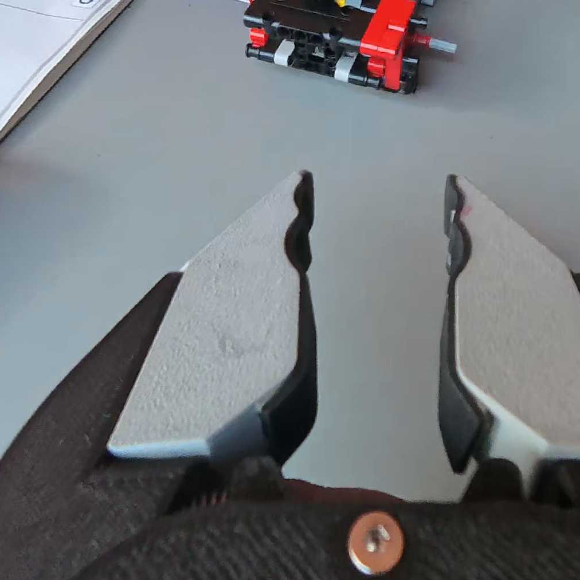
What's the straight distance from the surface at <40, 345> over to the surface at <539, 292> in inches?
7 in.

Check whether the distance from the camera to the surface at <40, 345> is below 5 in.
No.

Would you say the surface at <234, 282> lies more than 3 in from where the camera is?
Yes.

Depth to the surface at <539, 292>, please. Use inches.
3 in.

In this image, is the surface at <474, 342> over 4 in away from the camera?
No.

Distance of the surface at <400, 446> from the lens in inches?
7 in.

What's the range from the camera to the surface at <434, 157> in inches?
8 in.

